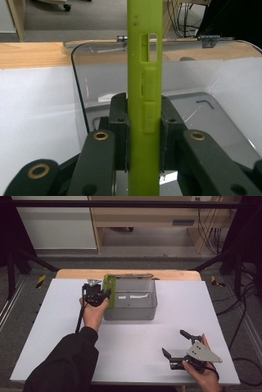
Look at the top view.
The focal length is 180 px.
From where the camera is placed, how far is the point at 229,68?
36.9 centimetres

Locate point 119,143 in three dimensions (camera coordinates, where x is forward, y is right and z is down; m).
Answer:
(0.080, -0.005, 0.021)

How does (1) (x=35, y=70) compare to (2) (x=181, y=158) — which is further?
(1) (x=35, y=70)

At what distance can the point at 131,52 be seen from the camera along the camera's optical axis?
79 mm

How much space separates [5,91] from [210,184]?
0.840 feet

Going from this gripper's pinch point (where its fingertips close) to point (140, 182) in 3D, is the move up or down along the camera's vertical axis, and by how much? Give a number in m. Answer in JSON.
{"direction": "down", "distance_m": 0.034}

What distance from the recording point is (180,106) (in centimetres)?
27.2

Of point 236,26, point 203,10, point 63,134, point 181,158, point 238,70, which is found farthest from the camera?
point 203,10

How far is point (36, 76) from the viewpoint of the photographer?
25.0 centimetres

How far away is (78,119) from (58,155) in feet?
0.159

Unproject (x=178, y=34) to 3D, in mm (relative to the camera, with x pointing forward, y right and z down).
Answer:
(1699, 440, -599)

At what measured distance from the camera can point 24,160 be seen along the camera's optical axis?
17.6cm

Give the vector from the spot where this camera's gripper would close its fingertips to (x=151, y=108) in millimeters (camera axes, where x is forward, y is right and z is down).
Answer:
(-31, 7, -3)

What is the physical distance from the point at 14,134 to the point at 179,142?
0.191m

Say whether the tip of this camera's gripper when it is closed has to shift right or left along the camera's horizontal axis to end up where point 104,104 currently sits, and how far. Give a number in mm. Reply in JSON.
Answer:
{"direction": "left", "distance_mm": 40}

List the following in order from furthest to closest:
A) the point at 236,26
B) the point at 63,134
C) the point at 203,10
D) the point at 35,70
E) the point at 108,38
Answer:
the point at 203,10 > the point at 108,38 > the point at 236,26 > the point at 35,70 > the point at 63,134

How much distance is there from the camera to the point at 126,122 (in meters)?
0.081

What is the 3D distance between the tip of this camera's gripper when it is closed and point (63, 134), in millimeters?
127

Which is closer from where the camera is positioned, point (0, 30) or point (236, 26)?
point (0, 30)

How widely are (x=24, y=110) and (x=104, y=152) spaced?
192mm

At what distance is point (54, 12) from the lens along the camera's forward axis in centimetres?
158.3

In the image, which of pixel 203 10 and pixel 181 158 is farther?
pixel 203 10

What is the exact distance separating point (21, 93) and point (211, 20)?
139.4cm

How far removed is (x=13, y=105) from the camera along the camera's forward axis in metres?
0.212

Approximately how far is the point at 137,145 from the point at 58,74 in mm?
216

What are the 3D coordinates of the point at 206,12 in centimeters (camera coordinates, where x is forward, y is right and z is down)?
(134.4, 55.9, -63.5)

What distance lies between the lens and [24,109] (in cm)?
21.2
